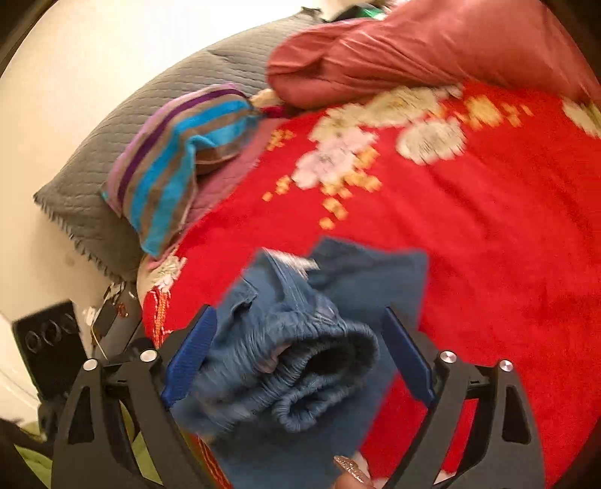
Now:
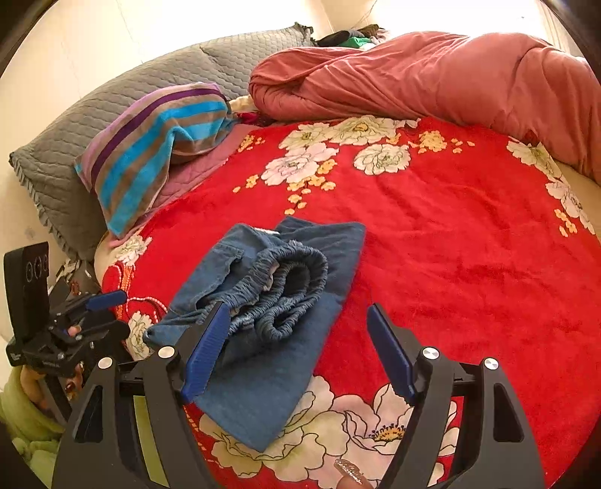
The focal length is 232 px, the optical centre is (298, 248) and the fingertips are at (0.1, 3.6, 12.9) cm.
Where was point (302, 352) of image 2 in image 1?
[345, 431]
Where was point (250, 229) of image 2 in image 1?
[272, 261]
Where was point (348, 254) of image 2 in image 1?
[406, 300]
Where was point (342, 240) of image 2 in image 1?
[398, 280]
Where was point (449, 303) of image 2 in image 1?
[529, 356]
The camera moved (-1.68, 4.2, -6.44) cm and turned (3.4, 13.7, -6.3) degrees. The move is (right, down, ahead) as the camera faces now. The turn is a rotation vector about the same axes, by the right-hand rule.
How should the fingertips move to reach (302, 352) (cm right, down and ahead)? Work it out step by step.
Match in image 1: (345, 431)
Lens distortion: too large to triangulate
Depth by eye ≈ 17.0 cm
Right of the camera ≈ 0.4 cm
Down from the camera ≈ 8.2 cm
Offset = (right, down, depth) − fingertips = (0.4, 8.2, 17.0) − (0.1, 3.6, 12.9) = (0.3, 4.6, 4.1) cm
If I closed now, would that point be between the fingertips? no
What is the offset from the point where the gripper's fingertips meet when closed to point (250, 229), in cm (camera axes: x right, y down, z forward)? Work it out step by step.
Match in image 1: (272, 261)
Lens distortion: small
With the camera's turn undone = (272, 261) rotated by (-3.4, -13.7, 6.3) degrees = (211, 270)
Shift in y = 270 − 229 = 41 px
Pixels from centre = 270 − 248 = 22 px
Depth = (focal length × move down − pixels from centre × move ahead) / shift = (232 × 4.2 − 22 × (-6.44)) / 41 = (974.4 − (-141.68)) / 41 = 1116.08 / 41 = 27.2 cm
Right of the camera = (x − centre x) × depth / focal length = (250 − 298) × 27.2 / 232 = -5.6 cm
Down from the camera = (y − centre y) × depth / focal length = (229 − 248) × 27.2 / 232 = -2.2 cm
Offset = (right, down, depth) − fingertips = (-5.6, -2.2, 27.2) − (0.1, 3.6, 12.9) = (-5.7, -5.8, 14.3) cm
If I closed now, would that point be between the fingertips? no
